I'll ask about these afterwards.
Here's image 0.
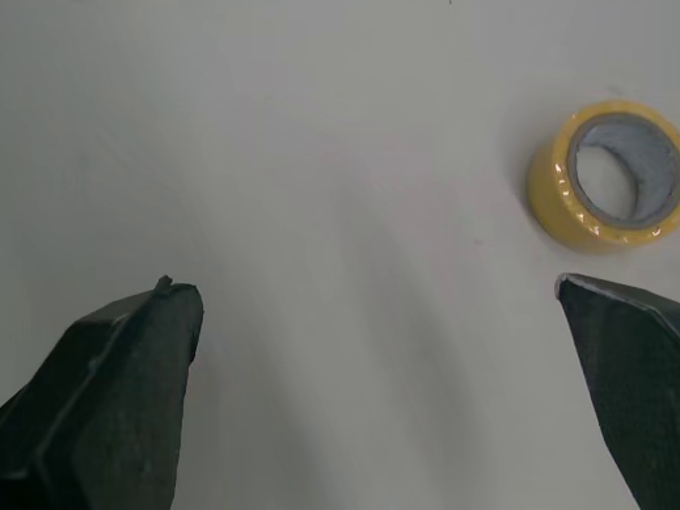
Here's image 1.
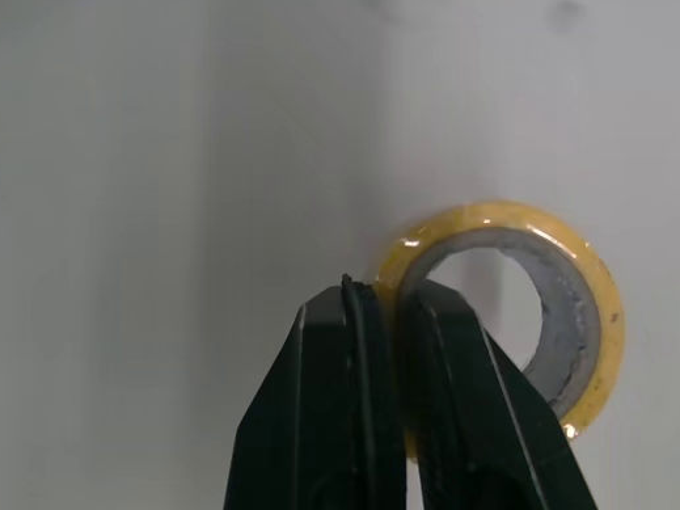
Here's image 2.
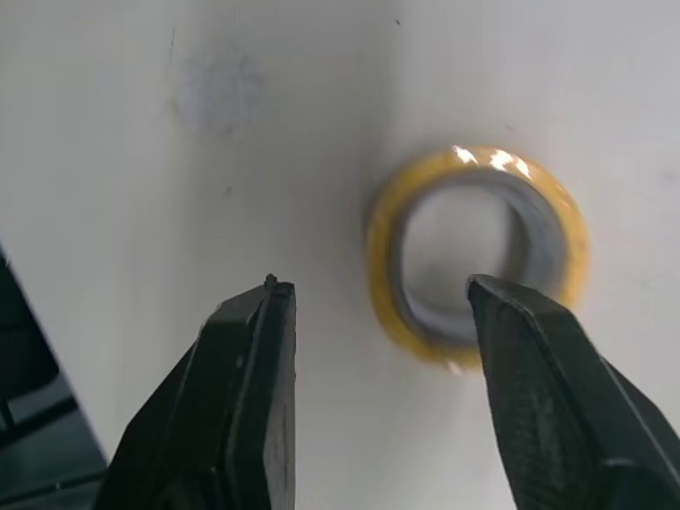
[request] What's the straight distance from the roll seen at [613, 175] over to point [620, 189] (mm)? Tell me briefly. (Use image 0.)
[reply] The Euclidean distance from the roll seen at [613, 175] to point [620, 189] measures 5 millimeters.
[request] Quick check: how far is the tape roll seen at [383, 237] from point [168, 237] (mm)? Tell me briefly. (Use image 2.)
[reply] The straight-line distance between the tape roll seen at [383, 237] and point [168, 237] is 48 millimeters.
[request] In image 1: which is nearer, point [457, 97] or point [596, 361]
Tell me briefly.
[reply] Of point [457, 97] and point [596, 361], the one in front from the camera's view is point [596, 361].
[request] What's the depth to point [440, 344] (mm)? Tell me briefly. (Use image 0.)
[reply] Seen from the camera, point [440, 344] lies at a depth of 142 millimeters.
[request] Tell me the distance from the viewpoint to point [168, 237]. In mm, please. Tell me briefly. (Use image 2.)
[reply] Measured from the camera, point [168, 237] is 115 millimeters away.
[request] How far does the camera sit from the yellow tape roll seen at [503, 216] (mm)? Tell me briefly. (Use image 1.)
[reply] The yellow tape roll seen at [503, 216] appears at a camera distance of 94 millimeters.
